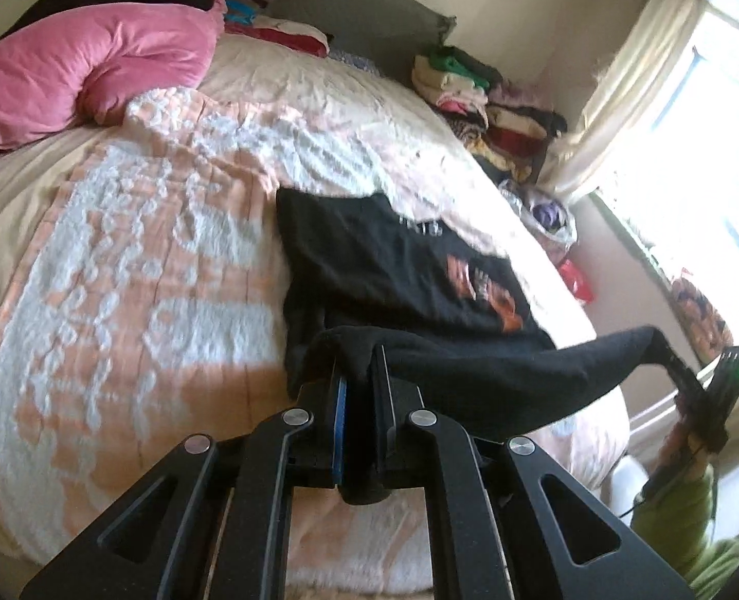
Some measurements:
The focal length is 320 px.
Comparing the surface at (474, 135) with the surface at (449, 440), the nearer to the camera is the surface at (449, 440).
The surface at (353, 397) has a depth from the camera of 10.1 cm.
From where the picture was taken, the surface at (119, 130) is about 29.7 cm away.
The photo places the surface at (488, 129) at a depth of 157.0 cm.
From where the picture was taken, the surface at (208, 406) is about 18.4 cm away.
As the crow flies, the surface at (353, 397) to the surface at (356, 421) is 0.8 cm.
The distance from the camera to the surface at (356, 421) is 9.7 cm.
